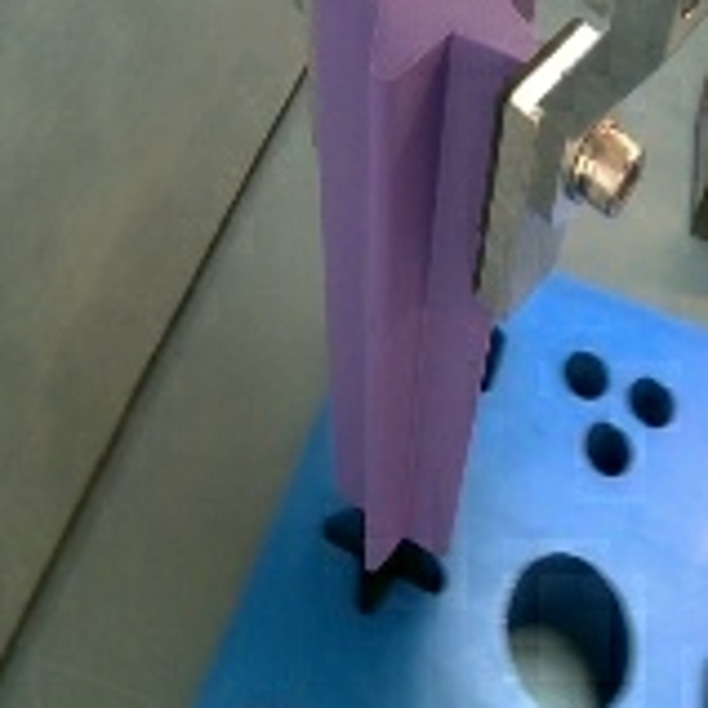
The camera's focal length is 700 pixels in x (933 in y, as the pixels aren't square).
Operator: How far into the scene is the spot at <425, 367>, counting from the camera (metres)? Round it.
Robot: 0.17
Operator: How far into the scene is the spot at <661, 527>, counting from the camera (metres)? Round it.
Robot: 0.24
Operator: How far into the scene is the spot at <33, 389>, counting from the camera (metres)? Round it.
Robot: 0.30
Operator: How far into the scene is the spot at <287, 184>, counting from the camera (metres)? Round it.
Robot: 0.41
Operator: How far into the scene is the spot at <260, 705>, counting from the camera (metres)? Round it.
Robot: 0.22
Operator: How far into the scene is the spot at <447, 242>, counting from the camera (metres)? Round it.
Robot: 0.14
